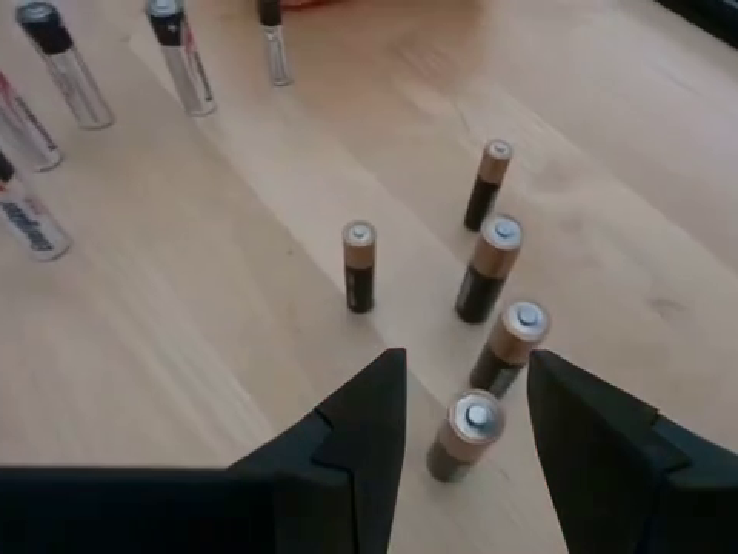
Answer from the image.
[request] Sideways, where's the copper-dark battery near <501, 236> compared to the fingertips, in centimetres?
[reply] 1.2 cm right
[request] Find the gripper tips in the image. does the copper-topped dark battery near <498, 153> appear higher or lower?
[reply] higher
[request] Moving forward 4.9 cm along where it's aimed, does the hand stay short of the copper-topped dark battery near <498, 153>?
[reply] yes
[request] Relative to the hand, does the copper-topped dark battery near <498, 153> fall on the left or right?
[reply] right
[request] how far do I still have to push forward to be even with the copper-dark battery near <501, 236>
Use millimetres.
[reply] about 47 mm
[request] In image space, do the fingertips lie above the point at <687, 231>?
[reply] no
